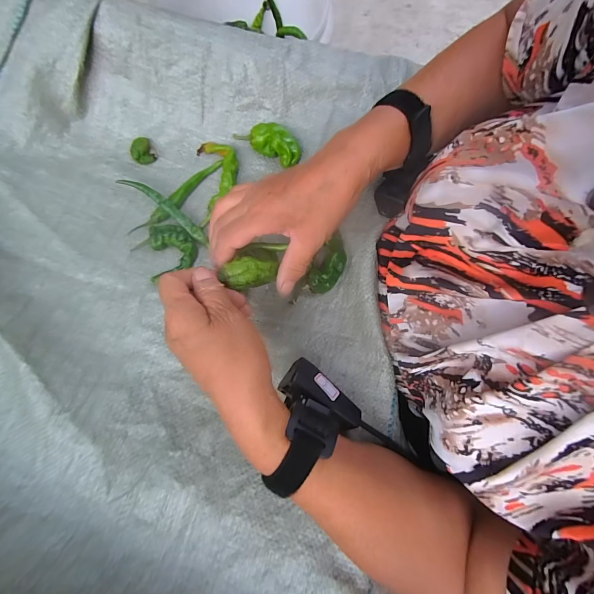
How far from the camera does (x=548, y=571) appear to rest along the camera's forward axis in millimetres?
183

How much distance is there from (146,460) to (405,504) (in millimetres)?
220

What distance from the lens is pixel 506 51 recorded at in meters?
0.267

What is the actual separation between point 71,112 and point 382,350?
0.433 meters

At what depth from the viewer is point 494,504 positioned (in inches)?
8.59

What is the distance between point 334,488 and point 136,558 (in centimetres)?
18.8

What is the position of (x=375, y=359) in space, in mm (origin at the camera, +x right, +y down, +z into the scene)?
(74, 59, 314)

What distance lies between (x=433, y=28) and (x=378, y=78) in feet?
3.152

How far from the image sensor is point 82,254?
0.357m

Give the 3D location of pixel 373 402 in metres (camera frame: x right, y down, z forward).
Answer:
(0.071, 0.099, 0.307)

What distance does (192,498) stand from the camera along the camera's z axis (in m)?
0.282

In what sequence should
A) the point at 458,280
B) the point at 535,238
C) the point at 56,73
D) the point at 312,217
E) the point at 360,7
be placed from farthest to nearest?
the point at 360,7, the point at 56,73, the point at 312,217, the point at 458,280, the point at 535,238

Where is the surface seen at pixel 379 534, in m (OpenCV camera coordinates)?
(0.056, 0.162, 0.224)

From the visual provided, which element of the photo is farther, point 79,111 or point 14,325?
point 79,111

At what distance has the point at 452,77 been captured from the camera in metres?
0.271

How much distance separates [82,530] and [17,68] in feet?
1.480

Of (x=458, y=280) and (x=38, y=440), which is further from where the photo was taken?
(x=38, y=440)

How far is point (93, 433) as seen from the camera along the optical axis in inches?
11.65

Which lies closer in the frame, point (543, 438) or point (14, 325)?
point (543, 438)

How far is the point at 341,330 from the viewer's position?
33.2 centimetres

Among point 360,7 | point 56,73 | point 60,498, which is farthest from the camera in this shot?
point 360,7

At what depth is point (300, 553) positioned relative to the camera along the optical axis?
261 millimetres

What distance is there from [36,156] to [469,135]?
44.5cm
